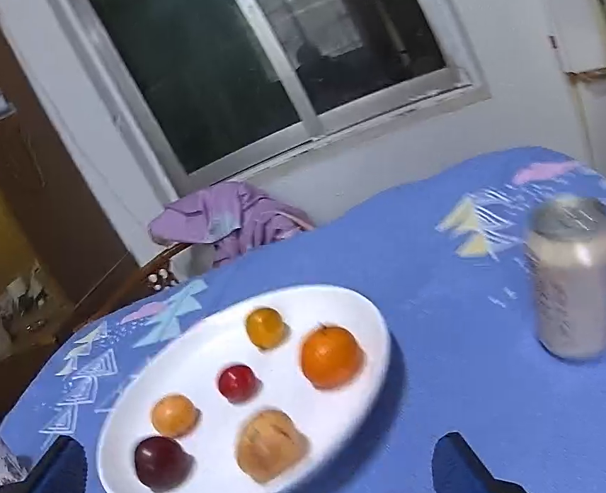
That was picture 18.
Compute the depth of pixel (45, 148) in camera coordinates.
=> 1.31m.
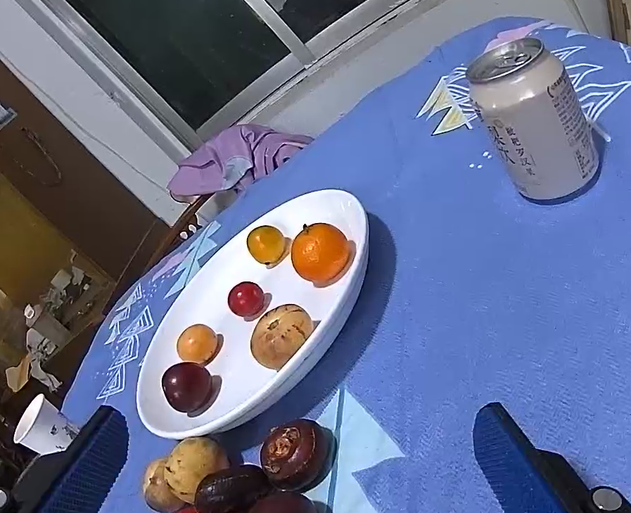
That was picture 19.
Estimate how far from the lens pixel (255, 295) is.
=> 0.37m.
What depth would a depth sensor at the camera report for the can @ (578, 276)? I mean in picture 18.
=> 0.21m.
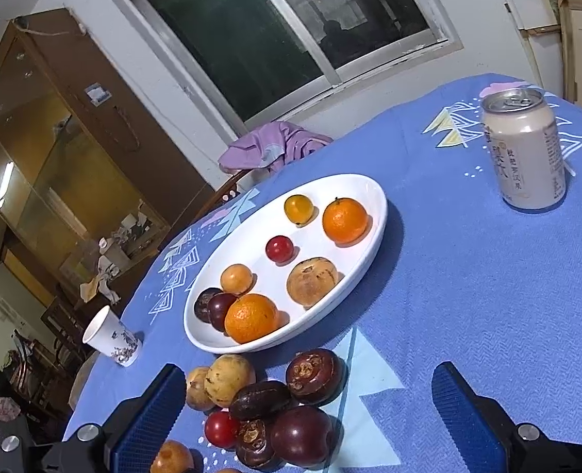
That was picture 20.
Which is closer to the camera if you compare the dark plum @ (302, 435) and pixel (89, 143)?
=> The dark plum @ (302, 435).
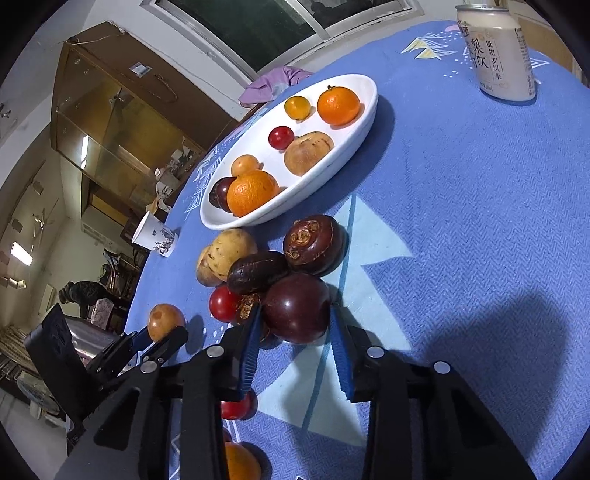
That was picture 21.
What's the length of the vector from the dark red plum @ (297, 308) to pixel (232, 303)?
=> 0.08m.
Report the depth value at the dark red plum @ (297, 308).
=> 0.11m.
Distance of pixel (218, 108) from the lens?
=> 1.23m.
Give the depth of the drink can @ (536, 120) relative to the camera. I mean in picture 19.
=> 0.21m.
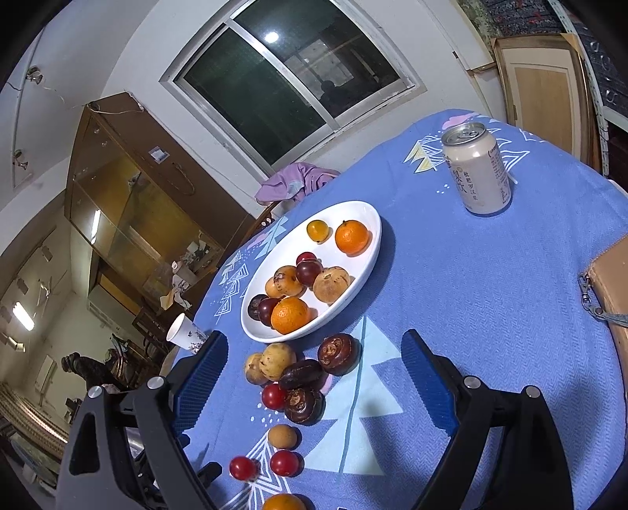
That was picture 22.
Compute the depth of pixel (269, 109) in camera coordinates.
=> 1.28m.
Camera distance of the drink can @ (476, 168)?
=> 0.18m.
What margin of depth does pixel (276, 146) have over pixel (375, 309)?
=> 1.21m.
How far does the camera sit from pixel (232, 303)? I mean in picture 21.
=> 0.17m.
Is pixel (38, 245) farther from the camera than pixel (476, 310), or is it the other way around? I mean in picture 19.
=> Pixel (38, 245).
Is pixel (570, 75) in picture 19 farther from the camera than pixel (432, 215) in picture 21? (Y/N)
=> Y.
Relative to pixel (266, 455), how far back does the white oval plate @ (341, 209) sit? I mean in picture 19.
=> 0.14m.
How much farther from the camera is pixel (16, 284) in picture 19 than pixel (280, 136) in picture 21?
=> 1.16m.
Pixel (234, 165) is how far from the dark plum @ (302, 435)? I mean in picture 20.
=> 1.20m.
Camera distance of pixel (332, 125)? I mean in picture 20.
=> 1.38m.
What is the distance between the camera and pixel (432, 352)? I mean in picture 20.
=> 0.18m.
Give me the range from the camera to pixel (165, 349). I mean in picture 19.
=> 0.41m.
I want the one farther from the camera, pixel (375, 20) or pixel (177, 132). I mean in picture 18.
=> Pixel (177, 132).
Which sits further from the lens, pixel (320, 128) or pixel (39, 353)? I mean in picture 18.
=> Pixel (320, 128).
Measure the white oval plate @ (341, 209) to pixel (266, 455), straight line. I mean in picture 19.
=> 0.22m.
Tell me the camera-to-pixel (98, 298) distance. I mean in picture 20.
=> 1.47m.
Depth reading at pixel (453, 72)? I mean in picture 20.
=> 1.09m.
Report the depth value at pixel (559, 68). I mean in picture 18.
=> 1.17m.
